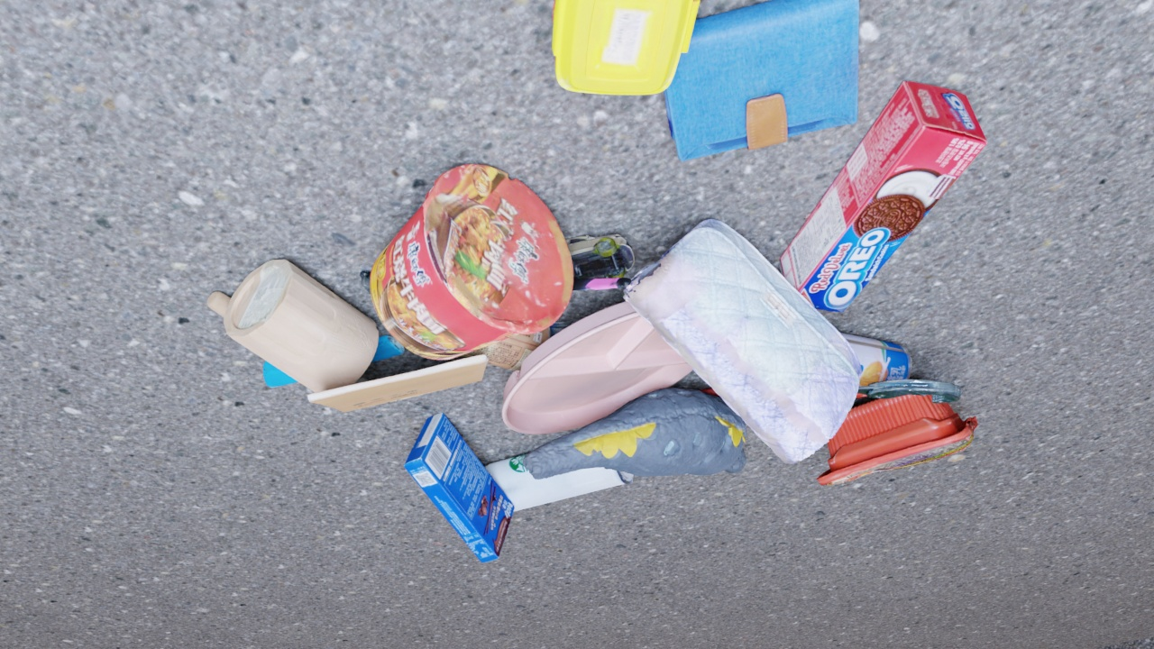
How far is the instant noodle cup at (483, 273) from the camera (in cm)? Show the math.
Edge pixels: (369, 272), (573, 271)
Actual span ≈ 16.0 cm
Apparent span = √((573 - 369)² + (272 - 271)²) = 204 px
Focal length ≈ 830 px
Distance = focal length × actual span / apparent span = 830 × 16.0 / 204 = 65.1 cm
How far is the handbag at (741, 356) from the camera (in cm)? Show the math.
Edge pixels: (668, 250), (840, 427)
Actual span ≈ 20.1 cm
Apparent span = √((840 - 668)² + (427 - 250)²) = 247 px
Distance = focal length × actual span / apparent span = 830 × 20.1 / 247 = 67.5 cm
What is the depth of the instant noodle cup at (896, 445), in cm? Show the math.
Edge pixels: (829, 453), (976, 417)
Actual span ≈ 16.8 cm
Apparent span = √((976 - 829)² + (453 - 417)²) = 151 px
Distance = focal length × actual span / apparent span = 830 × 16.8 / 151 = 92.3 cm
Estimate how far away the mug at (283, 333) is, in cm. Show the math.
Edge pixels: (216, 292), (348, 385)
Actual span ≈ 14.4 cm
Apparent span = √((348 - 216)² + (385 - 292)²) = 161 px
Distance = focal length × actual span / apparent span = 830 × 14.4 / 161 = 74.2 cm
